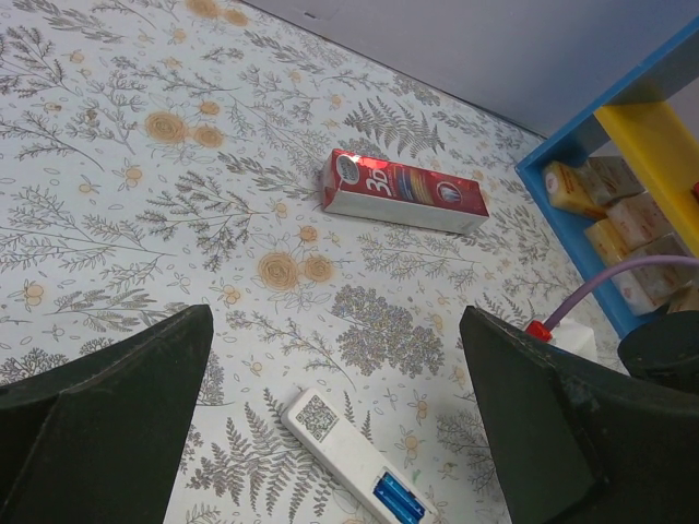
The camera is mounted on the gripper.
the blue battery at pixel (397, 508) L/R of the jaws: right
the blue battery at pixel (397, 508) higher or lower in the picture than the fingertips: lower
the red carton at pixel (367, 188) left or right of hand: right
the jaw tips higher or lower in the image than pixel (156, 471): higher
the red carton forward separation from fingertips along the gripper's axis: 10.5 inches
